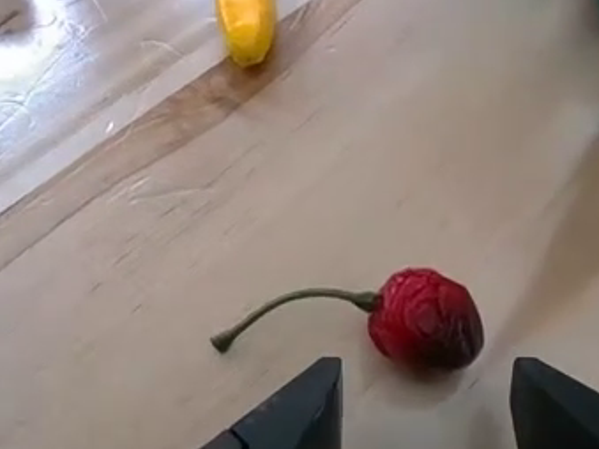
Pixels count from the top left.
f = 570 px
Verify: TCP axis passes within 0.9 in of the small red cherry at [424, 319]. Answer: Yep.
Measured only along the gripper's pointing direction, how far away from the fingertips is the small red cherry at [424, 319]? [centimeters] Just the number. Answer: 0.6
